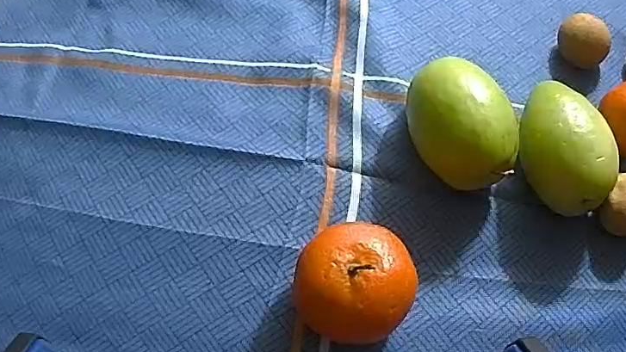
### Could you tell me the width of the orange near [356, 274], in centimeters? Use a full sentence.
The orange near [356, 274] is approximately 3.9cm in width.

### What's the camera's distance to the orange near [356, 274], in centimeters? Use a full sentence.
The camera is separated from the orange near [356, 274] by 15.4cm.

